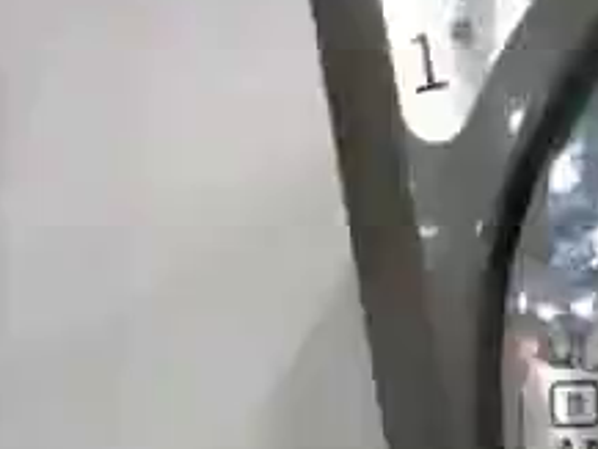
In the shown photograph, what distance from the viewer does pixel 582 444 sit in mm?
399

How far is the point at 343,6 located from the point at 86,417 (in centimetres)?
96.2

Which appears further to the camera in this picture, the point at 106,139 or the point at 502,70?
the point at 106,139

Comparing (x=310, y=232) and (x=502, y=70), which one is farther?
(x=310, y=232)

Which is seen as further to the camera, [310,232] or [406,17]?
[310,232]

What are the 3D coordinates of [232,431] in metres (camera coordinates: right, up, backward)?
(-0.087, -0.283, -1.266)

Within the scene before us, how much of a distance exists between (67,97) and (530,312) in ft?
3.626

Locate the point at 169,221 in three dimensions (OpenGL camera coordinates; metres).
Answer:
(-0.172, 0.000, -1.341)

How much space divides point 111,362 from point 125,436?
0.345 ft

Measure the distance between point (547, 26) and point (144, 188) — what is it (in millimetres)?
965

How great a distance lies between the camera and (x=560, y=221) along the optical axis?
1.376ft

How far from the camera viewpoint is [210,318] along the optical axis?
1300 millimetres

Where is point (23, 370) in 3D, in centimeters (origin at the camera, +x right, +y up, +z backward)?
(-37.7, -21.0, -137.0)

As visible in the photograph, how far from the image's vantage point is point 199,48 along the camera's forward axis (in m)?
1.371

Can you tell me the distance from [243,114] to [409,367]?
35.21 inches

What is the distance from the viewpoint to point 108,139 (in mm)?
1388

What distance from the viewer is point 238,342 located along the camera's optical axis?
4.208ft

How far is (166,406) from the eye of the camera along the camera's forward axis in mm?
1300

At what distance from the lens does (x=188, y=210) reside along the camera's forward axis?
1.335 meters

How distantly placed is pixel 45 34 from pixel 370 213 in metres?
1.053

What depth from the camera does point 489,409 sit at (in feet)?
1.467
